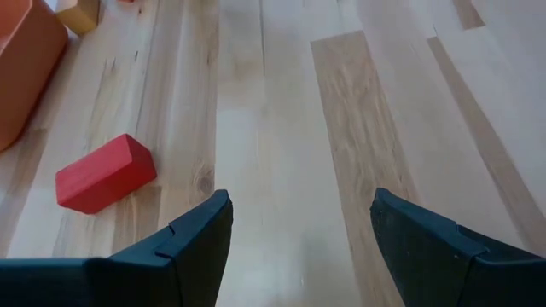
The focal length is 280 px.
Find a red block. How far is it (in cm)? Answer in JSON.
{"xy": [97, 180], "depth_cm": 19.5}
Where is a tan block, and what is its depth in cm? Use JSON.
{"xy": [77, 13], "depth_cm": 31.8}
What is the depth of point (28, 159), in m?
0.261
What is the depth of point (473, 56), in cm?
20.5
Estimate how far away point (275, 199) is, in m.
0.190
